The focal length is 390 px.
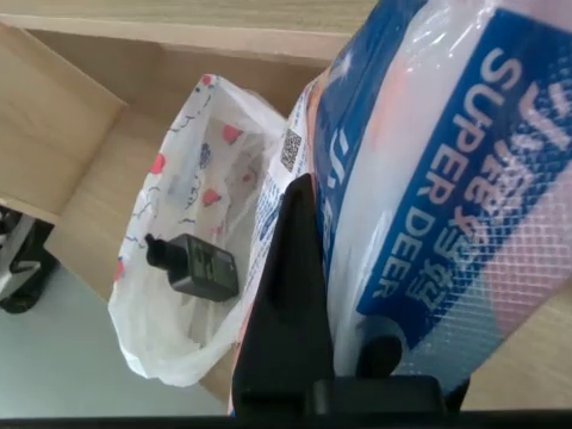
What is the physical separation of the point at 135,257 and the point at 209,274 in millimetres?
87

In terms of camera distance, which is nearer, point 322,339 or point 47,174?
point 322,339

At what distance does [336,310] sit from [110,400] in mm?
1672

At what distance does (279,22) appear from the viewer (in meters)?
0.251

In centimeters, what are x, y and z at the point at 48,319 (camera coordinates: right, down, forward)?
(-109.4, 48.5, 178.5)

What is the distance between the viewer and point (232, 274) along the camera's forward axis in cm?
51.2

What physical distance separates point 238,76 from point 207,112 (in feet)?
0.704

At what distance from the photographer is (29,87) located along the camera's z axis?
2.188ft

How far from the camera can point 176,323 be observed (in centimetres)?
50.1

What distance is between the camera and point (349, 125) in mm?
71

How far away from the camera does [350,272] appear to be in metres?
0.068

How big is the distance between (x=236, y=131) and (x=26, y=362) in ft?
5.937

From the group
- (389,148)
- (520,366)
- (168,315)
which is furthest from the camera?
(168,315)

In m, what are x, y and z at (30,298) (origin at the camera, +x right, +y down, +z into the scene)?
(-1.216, 0.400, 1.846)

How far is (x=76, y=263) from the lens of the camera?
678 millimetres

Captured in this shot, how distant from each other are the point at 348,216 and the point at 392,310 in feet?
0.058

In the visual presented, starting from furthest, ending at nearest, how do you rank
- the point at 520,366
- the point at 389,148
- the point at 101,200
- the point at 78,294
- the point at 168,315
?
the point at 78,294 → the point at 101,200 → the point at 168,315 → the point at 520,366 → the point at 389,148

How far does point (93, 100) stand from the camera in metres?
0.747

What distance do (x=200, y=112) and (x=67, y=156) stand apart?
0.422 m

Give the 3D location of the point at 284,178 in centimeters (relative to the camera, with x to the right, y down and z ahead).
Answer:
(-0.1, -1.2, 12.9)

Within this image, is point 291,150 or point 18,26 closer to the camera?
point 291,150

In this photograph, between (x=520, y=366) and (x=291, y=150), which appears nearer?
(x=291, y=150)

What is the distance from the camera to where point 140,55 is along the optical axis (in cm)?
76.0
